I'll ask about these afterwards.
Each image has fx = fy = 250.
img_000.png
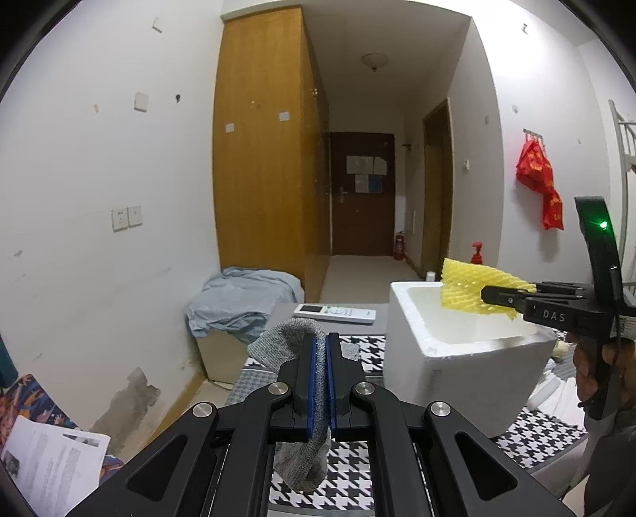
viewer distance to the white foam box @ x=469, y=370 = 178 mm
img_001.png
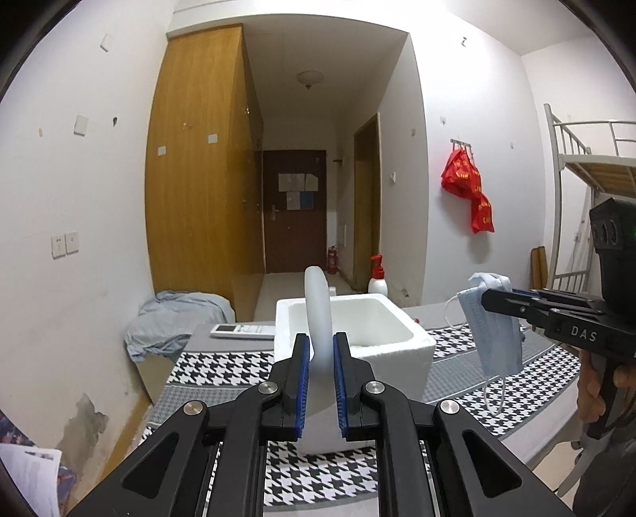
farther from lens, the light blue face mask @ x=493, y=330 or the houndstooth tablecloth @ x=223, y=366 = The houndstooth tablecloth
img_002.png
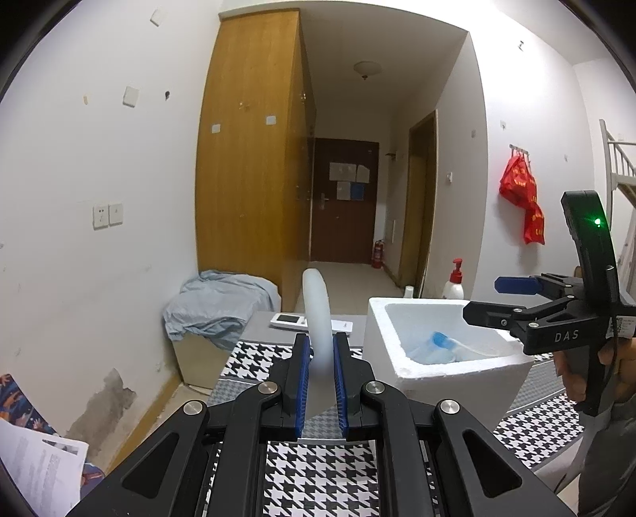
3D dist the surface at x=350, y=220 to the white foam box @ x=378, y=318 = 3778 mm
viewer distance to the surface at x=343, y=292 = 2872 mm
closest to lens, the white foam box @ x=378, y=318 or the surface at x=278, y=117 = The white foam box @ x=378, y=318
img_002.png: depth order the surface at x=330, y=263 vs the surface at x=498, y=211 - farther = The surface at x=330, y=263
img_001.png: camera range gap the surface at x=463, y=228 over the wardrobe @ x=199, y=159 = 267 mm
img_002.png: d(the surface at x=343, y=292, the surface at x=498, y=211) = 1947 mm
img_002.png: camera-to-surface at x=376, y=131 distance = 3424 mm
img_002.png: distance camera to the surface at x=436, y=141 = 1847 mm
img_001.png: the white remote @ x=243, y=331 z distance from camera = 582 mm
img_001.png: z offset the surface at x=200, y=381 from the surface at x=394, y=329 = 85 mm
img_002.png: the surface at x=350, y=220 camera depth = 3910 mm
